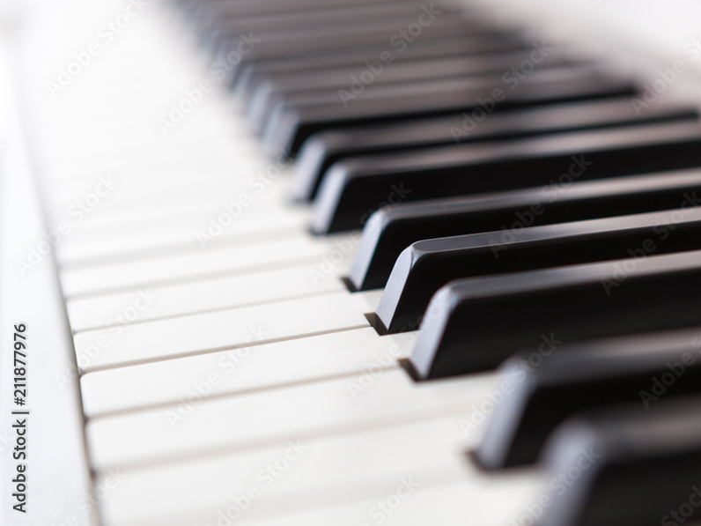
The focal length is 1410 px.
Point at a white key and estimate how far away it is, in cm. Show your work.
Position in the image: (273, 418)
Endpoints: (90, 443), (491, 383)
Size in pixels = sqrt((491 - 90)^2 + (443 - 383)^2) = 405 px
Physical size ≈ 5.4 cm
Depth = focal length * physical size / size in pixels = 1410 * 5.4 / 405 = 18.8 cm
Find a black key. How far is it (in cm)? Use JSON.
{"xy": [574, 204], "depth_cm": 23.2}
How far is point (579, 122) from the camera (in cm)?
28.4
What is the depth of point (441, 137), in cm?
27.9
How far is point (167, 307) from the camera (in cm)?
22.1
